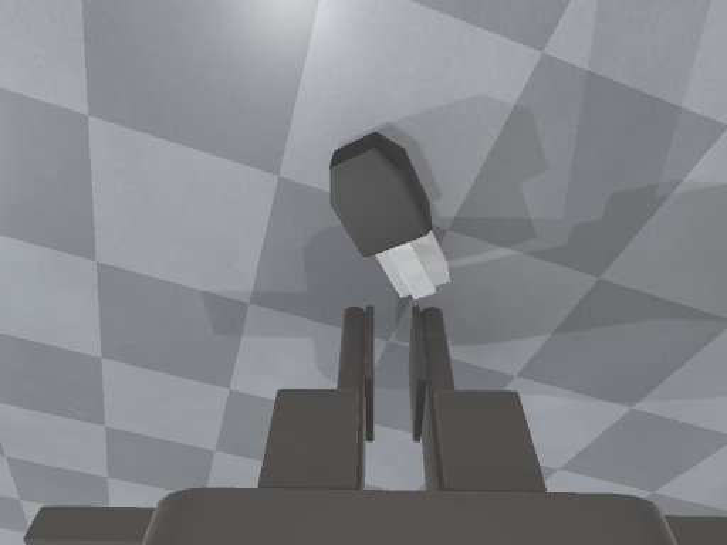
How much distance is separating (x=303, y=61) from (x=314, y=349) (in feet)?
0.25

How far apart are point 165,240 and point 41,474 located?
14.5 centimetres

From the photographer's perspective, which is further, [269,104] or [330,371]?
[330,371]

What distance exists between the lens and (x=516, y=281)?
110mm

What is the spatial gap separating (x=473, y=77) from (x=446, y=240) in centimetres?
3.5

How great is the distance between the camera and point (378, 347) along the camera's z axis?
0.13 metres

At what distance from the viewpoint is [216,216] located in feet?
0.34

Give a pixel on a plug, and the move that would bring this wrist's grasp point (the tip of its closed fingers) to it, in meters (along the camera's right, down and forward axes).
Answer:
(388, 213), offset (-0.003, -0.028, -0.031)

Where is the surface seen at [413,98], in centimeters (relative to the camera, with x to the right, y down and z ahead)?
(0.9, -3.2, 8.5)

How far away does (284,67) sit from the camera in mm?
83

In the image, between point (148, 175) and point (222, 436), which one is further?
point (222, 436)

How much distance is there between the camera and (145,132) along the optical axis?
3.64 inches

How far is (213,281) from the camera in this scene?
11.6 cm

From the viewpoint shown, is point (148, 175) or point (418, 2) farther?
point (148, 175)

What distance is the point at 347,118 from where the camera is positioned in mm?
88

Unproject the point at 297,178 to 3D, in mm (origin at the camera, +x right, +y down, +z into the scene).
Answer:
(-14, -20, 97)

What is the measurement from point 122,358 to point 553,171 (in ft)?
0.42

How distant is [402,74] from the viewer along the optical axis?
0.08 metres
